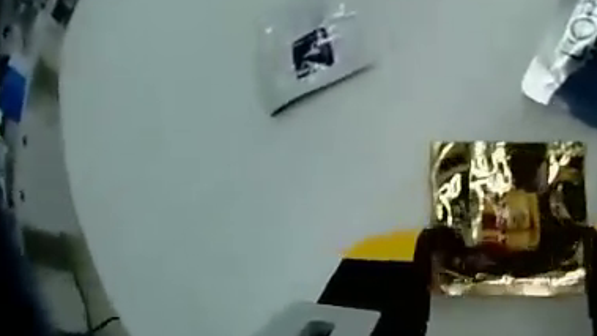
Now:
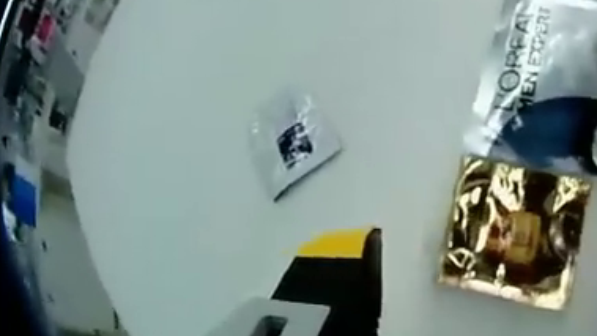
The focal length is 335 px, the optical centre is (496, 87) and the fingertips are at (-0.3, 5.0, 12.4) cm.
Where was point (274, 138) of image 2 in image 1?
[289, 41]
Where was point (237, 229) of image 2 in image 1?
[222, 142]
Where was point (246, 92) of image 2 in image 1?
out of view
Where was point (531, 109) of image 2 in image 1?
out of view
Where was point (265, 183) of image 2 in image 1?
[265, 94]
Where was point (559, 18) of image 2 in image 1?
out of view
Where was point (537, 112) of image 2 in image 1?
out of view
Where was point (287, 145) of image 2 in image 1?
[303, 52]
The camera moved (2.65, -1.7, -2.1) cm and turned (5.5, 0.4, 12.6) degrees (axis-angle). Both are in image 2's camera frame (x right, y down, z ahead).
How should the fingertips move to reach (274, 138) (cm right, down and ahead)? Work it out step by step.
In image 1: (289, 41)
Lens distortion: too large to triangulate
Depth: about 17.3 cm
Right of the camera: about -13.9 cm
Down from the camera: about 3.1 cm
From the fingertips = (right, down, depth) - fingertips = (-13.9, 3.1, 17.3) - (-0.3, 5.0, 12.4) = (-13.6, -1.9, 4.9) cm
Between the fingers? no
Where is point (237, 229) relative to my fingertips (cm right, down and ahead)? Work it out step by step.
In image 1: (222, 142)
Lens distortion: too large to triangulate
Depth: about 14.9 cm
Right of the camera: about -16.5 cm
Down from the camera: about 9.0 cm
From the fingertips = (right, down, depth) - fingertips = (-16.5, 9.0, 14.9) - (-0.3, 5.0, 12.4) = (-16.2, 4.0, 2.5) cm
Between the fingers? no
